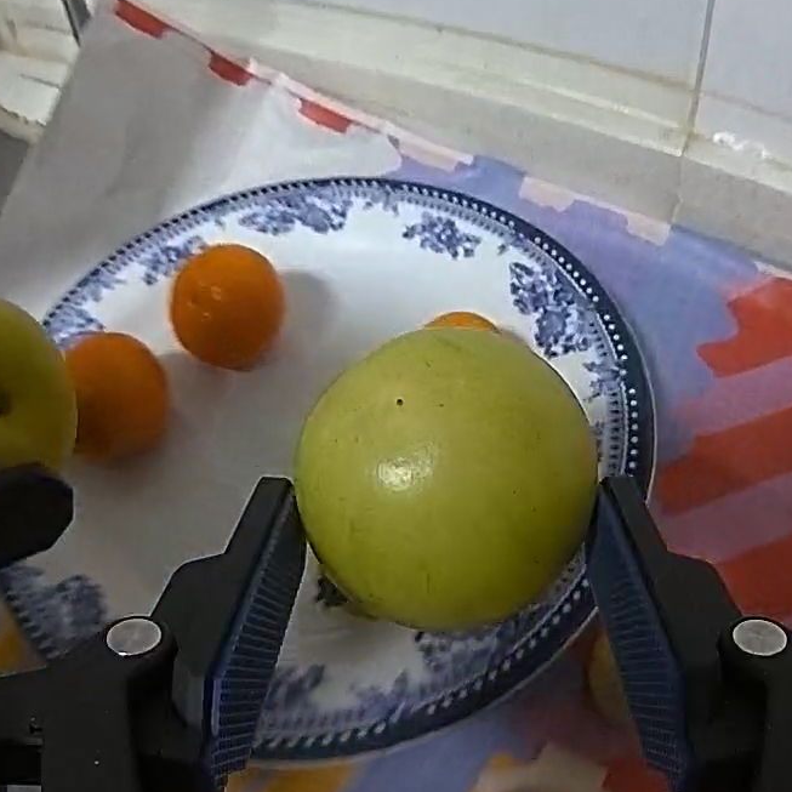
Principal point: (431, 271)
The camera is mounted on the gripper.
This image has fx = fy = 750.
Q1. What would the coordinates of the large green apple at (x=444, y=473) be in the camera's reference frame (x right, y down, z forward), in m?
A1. (0.000, 0.024, 0.098)

